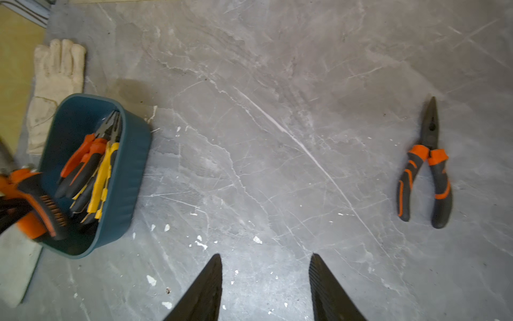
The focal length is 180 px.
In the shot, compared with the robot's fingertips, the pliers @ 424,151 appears higher.
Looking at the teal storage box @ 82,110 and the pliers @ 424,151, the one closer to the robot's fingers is the pliers.
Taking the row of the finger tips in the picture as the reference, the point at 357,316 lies below it.
